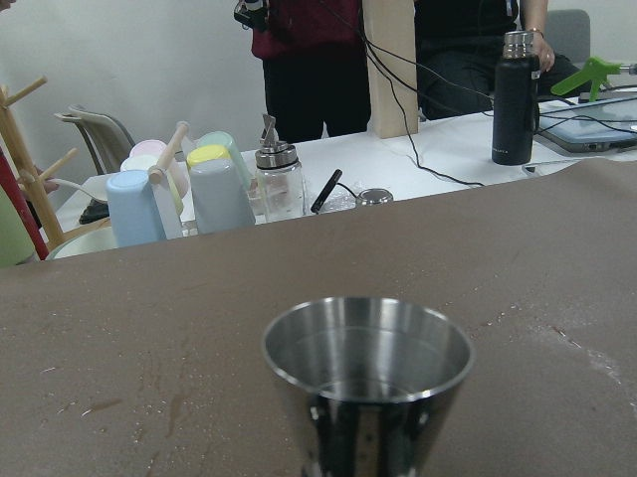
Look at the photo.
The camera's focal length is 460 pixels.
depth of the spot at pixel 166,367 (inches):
13.0
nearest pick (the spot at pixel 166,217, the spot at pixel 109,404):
spot at pixel 109,404
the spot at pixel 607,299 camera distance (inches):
13.2
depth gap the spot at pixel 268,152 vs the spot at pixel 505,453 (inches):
12.4
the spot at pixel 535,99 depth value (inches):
31.9
